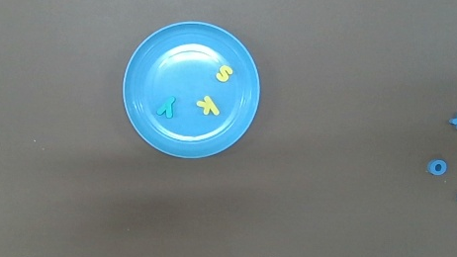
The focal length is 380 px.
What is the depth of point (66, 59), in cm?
57.2
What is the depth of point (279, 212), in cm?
60.1
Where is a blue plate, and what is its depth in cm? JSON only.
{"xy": [191, 78], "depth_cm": 56.9}
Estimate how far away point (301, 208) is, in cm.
60.1
